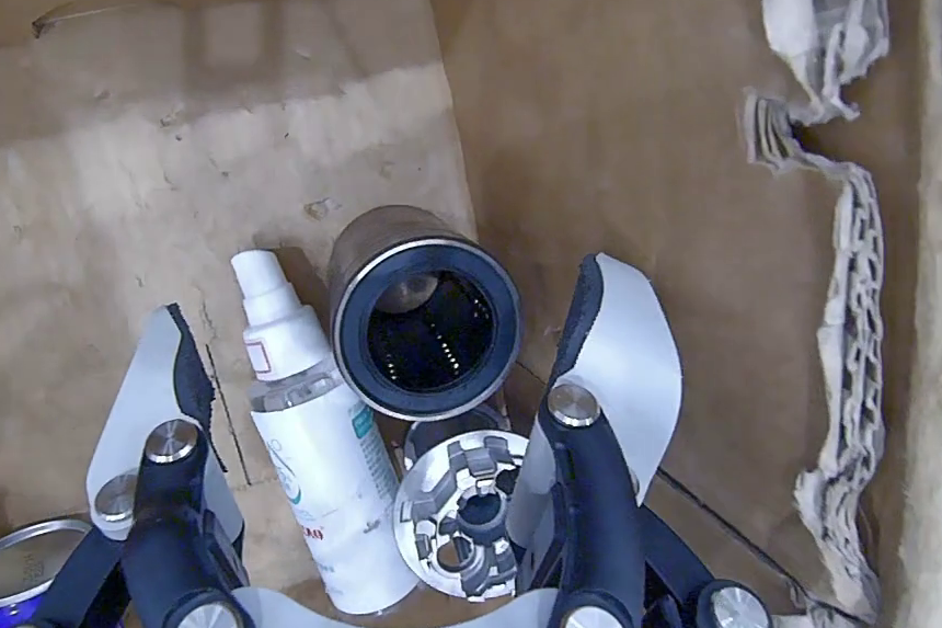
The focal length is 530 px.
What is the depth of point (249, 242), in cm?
19.5
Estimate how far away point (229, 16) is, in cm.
17.8
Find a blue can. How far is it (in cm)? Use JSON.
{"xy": [1, 586], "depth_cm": 17.8}
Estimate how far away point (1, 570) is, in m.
0.183
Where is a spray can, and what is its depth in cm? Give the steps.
Location: (317, 430)
Edges: (242, 252), (393, 604)
Apparent span = √((393 - 242)² + (604 - 252)²) = 383 px
True span ≈ 13.2 cm
Distance from the camera = focal length · true span / apparent span = 530 · 13.2 / 383 = 18.3 cm
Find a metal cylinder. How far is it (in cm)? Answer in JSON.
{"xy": [424, 345], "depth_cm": 15.2}
